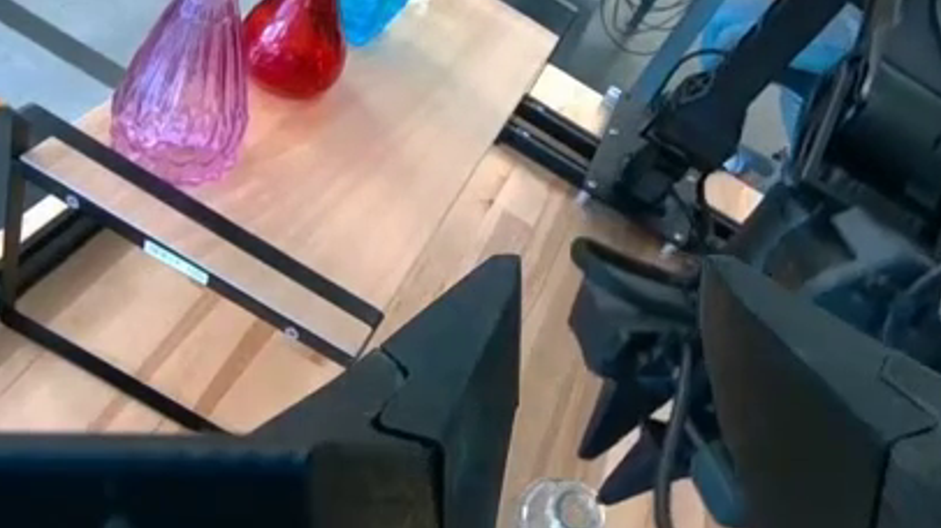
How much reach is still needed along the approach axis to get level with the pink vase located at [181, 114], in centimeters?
27.6 cm.
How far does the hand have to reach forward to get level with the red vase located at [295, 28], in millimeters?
370 mm.
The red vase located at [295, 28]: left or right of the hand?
Left.
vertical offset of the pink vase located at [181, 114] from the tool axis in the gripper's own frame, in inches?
2.2 in down.
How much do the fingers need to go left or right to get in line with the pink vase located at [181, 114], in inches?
8.1 in left.
